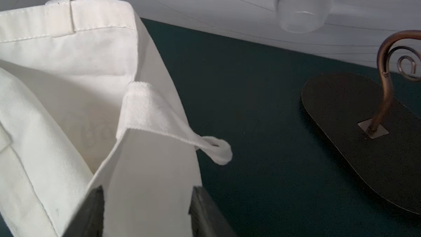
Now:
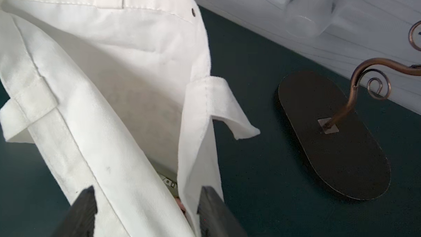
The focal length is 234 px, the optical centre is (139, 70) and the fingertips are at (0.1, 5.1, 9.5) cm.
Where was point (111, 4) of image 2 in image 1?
[63, 30]
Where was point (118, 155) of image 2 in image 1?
[66, 193]
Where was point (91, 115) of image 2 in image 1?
[41, 150]
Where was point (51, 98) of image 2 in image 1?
[3, 136]
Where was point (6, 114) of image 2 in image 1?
out of view
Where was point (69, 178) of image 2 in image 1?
[23, 224]
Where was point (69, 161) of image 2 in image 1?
[23, 205]
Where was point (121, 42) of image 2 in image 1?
[87, 70]
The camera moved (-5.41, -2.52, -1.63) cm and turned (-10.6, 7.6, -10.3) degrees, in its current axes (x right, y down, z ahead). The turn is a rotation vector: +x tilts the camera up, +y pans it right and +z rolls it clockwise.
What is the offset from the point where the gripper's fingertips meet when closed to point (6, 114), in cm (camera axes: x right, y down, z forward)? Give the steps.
Same point in image 1: out of view, so can't triangulate
Estimated depth ≈ 17.2 cm
Right of the camera ≈ -9.8 cm
Down from the camera ≈ 3.0 cm
From the fingertips = (right, down, depth) - fingertips = (-9.8, 3.0, 17.2) - (0.1, 5.1, 9.5) = (-9.9, -2.1, 7.7) cm
Is that point where the fingertips would close? no
